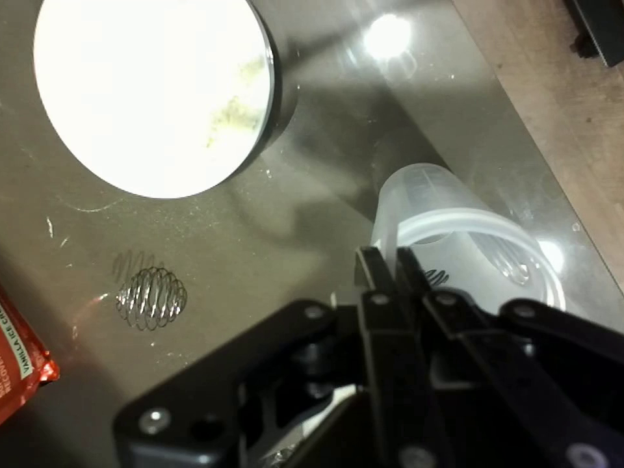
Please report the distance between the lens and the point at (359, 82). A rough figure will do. About 14 inches.
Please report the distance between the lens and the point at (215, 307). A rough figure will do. About 18 inches.
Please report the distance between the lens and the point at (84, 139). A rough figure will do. About 13 inches.
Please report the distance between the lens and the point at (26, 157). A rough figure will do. About 17 inches.
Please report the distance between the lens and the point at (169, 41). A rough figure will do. About 12 inches.
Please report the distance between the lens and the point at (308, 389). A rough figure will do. About 5 inches.
